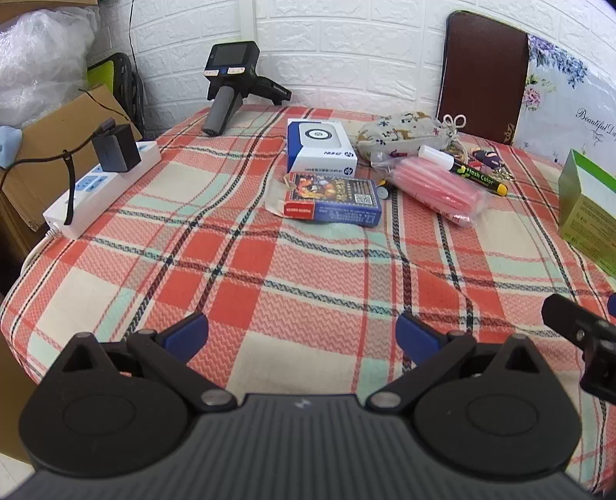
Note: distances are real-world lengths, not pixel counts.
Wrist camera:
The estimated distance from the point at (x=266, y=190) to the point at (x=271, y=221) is 0.053 m.
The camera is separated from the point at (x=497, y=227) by 0.258 m.
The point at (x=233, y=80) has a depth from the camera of 0.407 m.
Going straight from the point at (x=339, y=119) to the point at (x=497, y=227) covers 0.318 m.
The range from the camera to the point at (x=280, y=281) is 0.215 m.
